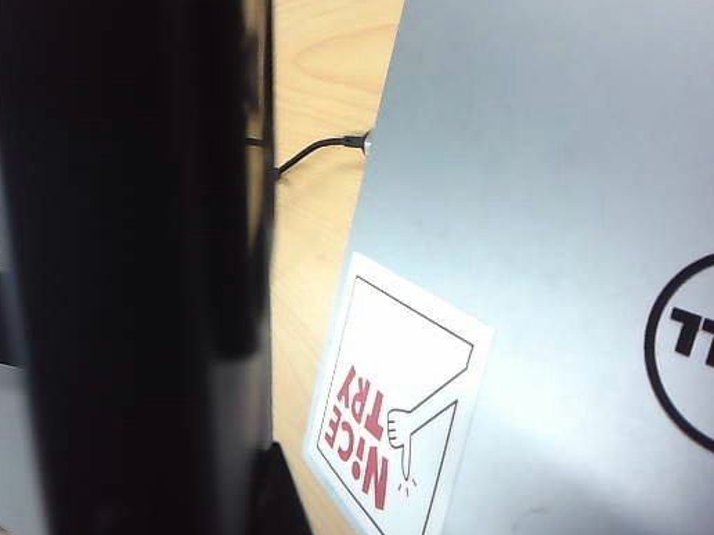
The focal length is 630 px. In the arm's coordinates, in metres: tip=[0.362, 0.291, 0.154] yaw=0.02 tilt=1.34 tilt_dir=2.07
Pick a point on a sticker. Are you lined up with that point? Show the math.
Sticker: pixel (404, 360)
Spot straight below the gripper: (649, 507)
Gap right in the image ≈ -0.079 m
Gap up in the image ≈ 0.051 m
Image right, in the arm's axes = (cos(yaw), sin(yaw)) = (cos(0.02), sin(0.02)) = (1.000, 0.020)
Image up, in the arm's axes = (-sin(yaw), cos(yaw)) = (-0.020, 1.000)
Move = gap right × image right + gap up × image up = -0.079 × (1.000, 0.020) + 0.051 × (-0.020, 1.000) = (-0.080, 0.049) m
New position = tip + move = (0.362, 0.291) + (-0.080, 0.049) = (0.282, 0.340) m
Distance to move = √((-0.080)² + 0.049²) = 0.094 m
Lined up (within 0.02 m)? 0.094 ≥ 0.02, so no
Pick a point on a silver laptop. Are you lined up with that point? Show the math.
Silver laptop: pixel (548, 180)
Spot straight below the gripper: (649, 507)
Gap right in the image ≈ -0.003 m
Gap up in the image ≈ 0.080 m
Image right, in the arm's axes = (cos(yaw), sin(yaw)) = (cos(0.02), sin(0.02)) = (1.000, 0.020)
Image up, in the arm's axes = (-sin(yaw), cos(yaw)) = (-0.020, 1.000)
Move = gap right × image right + gap up × image up = -0.003 × (1.000, 0.020) + 0.080 × (-0.020, 1.000) = (-0.005, 0.080) m
New position = tip + move = (0.362, 0.291) + (-0.005, 0.080) = (0.357, 0.371) m
Distance to move = √((-0.005)² + 0.080²) = 0.080 m
Lined up (within 0.02 m)? 0.080 ≥ 0.02, so no
